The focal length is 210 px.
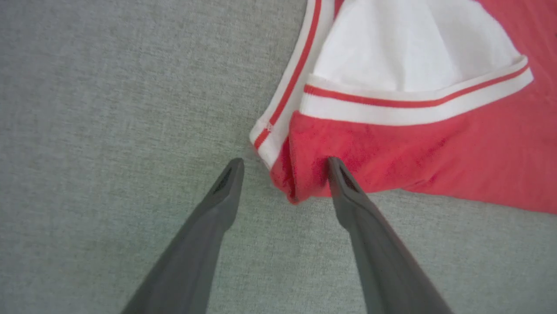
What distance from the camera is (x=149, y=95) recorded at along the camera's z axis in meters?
0.107

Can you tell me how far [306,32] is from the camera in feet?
0.385

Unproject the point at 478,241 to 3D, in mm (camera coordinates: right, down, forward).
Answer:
(139, 64, 140)

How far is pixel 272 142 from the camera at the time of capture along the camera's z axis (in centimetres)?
10.7

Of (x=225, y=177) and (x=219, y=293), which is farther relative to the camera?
(x=219, y=293)

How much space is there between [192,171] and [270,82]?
6.3 centimetres

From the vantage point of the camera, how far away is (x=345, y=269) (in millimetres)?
126

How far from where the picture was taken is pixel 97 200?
103 millimetres

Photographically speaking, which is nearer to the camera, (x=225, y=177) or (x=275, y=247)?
(x=225, y=177)

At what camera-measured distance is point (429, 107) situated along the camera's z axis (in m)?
0.119

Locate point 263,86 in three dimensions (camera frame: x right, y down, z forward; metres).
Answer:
(-0.007, -0.034, 0.115)

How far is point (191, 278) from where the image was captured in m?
0.057

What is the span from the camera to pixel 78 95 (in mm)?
102

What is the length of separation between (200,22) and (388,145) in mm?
120

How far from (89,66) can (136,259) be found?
0.332 ft

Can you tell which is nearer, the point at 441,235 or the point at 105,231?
the point at 105,231

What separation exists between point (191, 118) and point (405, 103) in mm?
115

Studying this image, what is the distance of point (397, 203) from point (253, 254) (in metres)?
0.091

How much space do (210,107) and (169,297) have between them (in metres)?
0.084

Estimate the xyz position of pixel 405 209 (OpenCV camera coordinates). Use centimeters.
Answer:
(7.9, 3.7, 12.9)

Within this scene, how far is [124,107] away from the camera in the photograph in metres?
0.105
